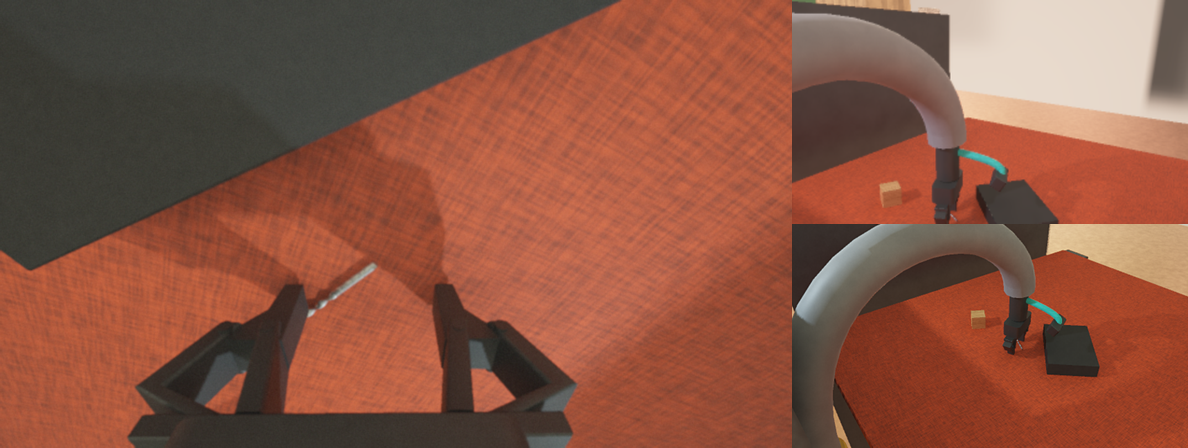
Tell me how far into the scene the spot at column 182, row 338 sits, measured from the camera.
(A) 0.146 m (B) 0.032 m (C) 0.068 m (D) 0.312 m
Answer: (A)
Taking depth into account, what's the distance between the spot at column 79, row 395 and the spot at column 182, row 338?
(A) 0.055 m (B) 0.097 m
Answer: (B)
Report the depth value at the spot at column 26, row 324.
(A) 0.229 m (B) 0.141 m
Answer: (B)
